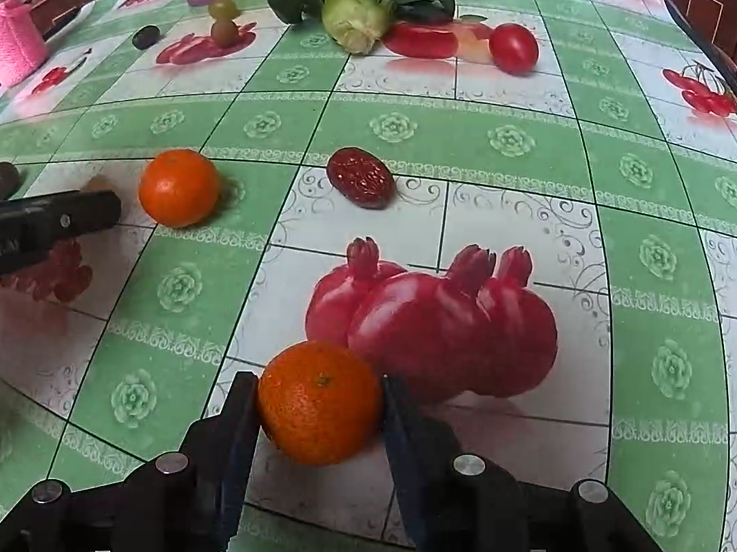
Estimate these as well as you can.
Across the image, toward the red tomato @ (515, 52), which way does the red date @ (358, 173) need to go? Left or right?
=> Right
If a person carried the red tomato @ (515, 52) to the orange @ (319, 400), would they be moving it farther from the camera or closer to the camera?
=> Closer
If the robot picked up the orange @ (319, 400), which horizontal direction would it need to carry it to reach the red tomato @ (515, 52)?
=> Right
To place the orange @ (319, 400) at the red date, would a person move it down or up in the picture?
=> Up
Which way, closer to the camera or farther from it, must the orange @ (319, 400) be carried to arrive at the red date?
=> Farther
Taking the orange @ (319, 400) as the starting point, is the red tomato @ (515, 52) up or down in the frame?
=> Up
